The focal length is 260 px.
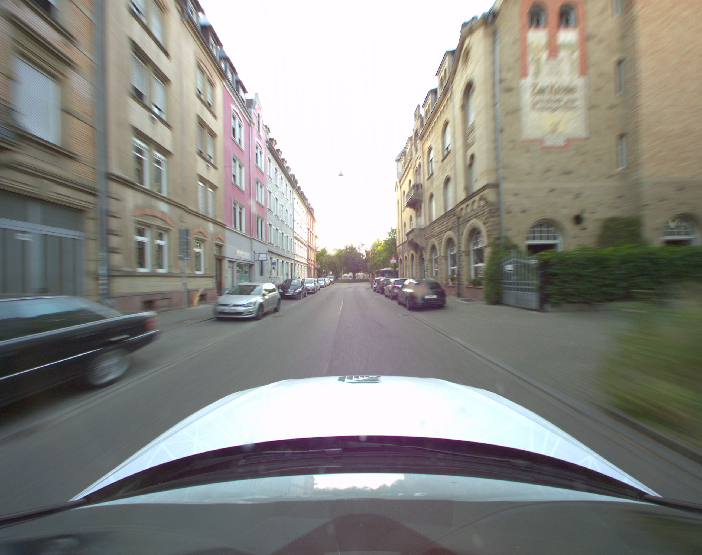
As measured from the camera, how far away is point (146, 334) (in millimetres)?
4714

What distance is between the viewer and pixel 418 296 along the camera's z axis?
11832 millimetres

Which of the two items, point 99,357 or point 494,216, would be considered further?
point 494,216

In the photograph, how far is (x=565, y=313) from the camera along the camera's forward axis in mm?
8596

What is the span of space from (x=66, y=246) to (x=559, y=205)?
19.4m

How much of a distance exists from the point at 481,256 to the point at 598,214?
17.1 feet

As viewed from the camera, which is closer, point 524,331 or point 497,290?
point 524,331

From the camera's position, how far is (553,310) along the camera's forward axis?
892 centimetres

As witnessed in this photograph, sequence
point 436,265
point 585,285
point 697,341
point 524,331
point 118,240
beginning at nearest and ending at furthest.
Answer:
1. point 697,341
2. point 524,331
3. point 585,285
4. point 118,240
5. point 436,265

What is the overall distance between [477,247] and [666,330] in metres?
11.2

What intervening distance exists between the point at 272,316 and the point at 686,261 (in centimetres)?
1522

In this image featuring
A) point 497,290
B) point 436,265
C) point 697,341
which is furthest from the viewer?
point 436,265

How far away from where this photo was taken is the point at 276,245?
31299 mm

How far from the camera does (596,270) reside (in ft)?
29.1

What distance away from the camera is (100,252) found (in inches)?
349

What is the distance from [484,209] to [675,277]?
265 inches

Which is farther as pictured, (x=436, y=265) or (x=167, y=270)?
(x=436, y=265)

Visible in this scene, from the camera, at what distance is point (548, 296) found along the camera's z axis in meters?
8.94

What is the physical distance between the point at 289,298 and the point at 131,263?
11364 millimetres

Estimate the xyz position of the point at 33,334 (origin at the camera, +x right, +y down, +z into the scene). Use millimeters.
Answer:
(-3769, 676, 3070)

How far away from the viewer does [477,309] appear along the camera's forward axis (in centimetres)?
1084

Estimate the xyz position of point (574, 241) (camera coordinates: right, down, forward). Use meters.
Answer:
(10.04, -1.56, 12.10)

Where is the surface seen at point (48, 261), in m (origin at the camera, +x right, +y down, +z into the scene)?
(-8.80, -0.40, 7.52)
